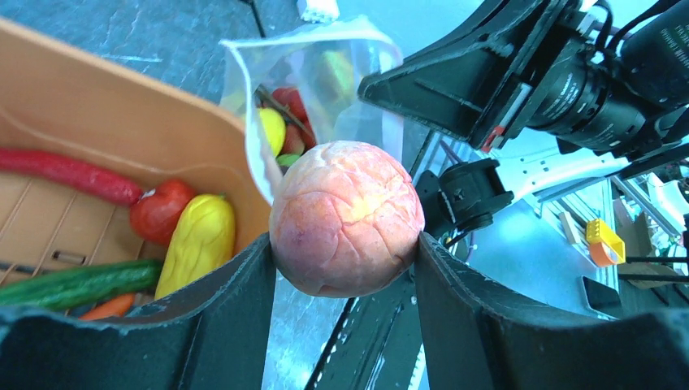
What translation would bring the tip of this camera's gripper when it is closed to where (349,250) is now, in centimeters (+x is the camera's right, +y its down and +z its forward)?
(0.2, -0.1, -3.3)

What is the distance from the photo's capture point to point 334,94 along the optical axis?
9.72 inches

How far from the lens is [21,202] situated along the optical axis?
290 mm

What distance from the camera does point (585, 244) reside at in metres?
0.807

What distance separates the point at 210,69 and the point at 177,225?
271 mm

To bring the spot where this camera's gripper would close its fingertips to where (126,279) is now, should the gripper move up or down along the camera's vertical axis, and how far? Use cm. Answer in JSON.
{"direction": "down", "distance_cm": 4.9}

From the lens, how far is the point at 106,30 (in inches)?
16.33

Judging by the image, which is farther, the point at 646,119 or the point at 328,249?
the point at 646,119

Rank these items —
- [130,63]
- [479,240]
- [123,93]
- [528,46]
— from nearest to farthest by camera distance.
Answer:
1. [528,46]
2. [123,93]
3. [130,63]
4. [479,240]

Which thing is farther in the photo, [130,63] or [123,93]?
[130,63]

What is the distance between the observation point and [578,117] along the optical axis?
239 millimetres

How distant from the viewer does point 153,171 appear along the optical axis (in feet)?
1.035

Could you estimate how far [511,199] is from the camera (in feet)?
1.454

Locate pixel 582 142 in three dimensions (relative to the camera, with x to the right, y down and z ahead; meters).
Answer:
(0.178, -0.041, 0.267)

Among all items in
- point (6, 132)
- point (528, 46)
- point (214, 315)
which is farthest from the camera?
point (6, 132)

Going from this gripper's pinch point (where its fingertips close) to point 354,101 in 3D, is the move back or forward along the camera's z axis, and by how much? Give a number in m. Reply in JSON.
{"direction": "forward", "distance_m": 0.095}

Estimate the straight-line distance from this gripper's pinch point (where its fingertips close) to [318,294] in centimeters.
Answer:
2.9

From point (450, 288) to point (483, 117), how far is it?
0.569 ft

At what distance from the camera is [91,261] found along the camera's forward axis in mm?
300

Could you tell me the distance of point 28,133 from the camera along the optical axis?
0.904 feet

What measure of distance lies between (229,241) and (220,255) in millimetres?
13

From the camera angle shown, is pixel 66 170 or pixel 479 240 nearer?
pixel 66 170

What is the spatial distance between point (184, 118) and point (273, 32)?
0.368 m

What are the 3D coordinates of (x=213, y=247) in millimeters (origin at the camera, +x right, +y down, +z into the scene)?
(-109, 41, 280)

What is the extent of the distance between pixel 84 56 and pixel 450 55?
0.228 m

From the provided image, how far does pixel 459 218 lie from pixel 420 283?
1.213 ft

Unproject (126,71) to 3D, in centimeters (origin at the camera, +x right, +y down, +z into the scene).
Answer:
(-14.8, -8.3, 23.0)
